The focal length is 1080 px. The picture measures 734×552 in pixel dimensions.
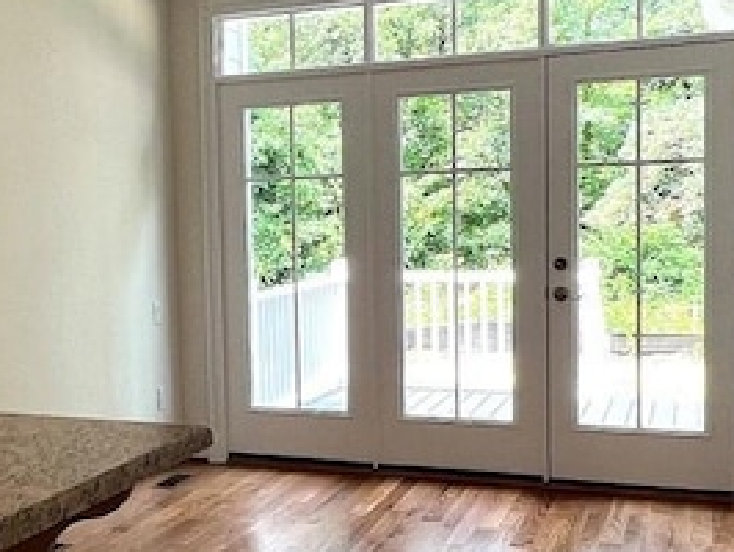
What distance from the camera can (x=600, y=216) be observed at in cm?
501

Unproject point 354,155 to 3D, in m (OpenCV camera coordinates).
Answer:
(-0.07, -0.59, 5.34)

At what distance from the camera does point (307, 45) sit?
17.8 ft

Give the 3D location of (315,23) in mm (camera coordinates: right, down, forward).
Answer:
(-265, -1258, 5412)

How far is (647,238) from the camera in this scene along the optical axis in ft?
16.3

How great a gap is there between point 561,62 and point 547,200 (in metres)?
0.61

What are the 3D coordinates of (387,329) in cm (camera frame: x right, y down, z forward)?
(9, 27, 539)

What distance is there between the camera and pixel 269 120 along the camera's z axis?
18.0ft

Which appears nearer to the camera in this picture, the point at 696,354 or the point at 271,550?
the point at 271,550

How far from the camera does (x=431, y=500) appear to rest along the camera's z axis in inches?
196

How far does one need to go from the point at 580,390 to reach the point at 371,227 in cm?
124

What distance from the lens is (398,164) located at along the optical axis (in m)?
5.28

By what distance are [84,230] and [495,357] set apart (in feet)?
6.66

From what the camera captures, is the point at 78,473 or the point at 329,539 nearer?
the point at 78,473

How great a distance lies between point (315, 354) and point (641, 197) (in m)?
1.74

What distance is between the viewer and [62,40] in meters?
4.67

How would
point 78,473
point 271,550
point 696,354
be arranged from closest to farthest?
point 78,473
point 271,550
point 696,354

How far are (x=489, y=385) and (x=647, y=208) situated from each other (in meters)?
1.08

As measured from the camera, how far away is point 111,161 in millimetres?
5072

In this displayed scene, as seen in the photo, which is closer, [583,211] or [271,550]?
[271,550]

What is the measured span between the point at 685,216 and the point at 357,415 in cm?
180

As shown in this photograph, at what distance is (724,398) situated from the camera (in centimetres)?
495

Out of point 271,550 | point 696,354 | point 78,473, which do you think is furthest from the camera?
point 696,354
